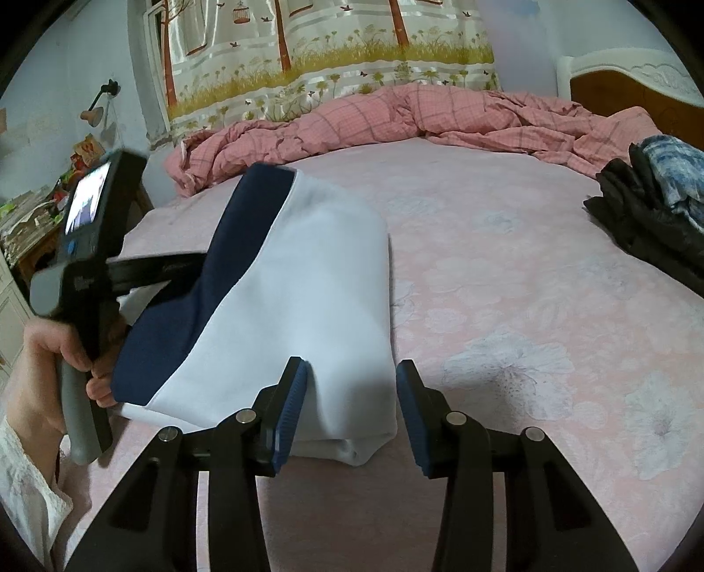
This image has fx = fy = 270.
For the point at 519,272 versus the point at 136,247, closer to the camera is the point at 519,272.
Going straight from the point at 519,272 to the point at 243,350 covers 22 centimeters.
The camera depth at the point at 341,106 is 75 centimeters.
The Euclidean distance from the point at 544,249 to the point at 341,106 measures 83 centimeters.
The camera sees the point at 544,249 at a depth of 22 centimeters.
